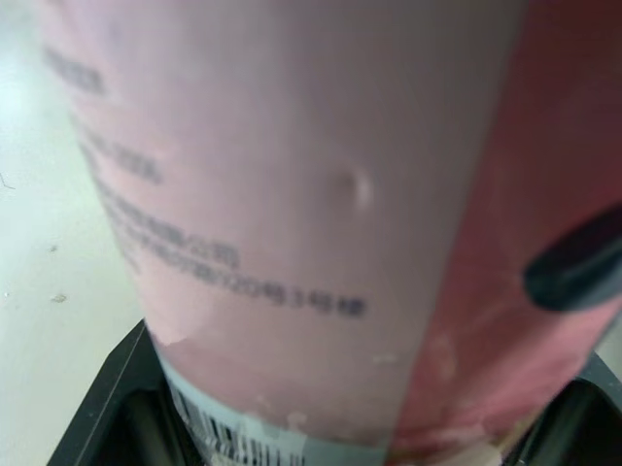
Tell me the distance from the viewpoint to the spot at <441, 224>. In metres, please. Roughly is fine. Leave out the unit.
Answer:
0.04
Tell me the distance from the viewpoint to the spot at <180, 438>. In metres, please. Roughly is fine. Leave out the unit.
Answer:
0.06
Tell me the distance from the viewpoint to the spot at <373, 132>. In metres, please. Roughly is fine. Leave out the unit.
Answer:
0.03
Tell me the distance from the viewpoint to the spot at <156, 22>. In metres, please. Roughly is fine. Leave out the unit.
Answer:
0.03
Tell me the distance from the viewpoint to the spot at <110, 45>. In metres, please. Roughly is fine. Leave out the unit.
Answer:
0.04
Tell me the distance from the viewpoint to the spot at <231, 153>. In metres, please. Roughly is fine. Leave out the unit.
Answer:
0.04
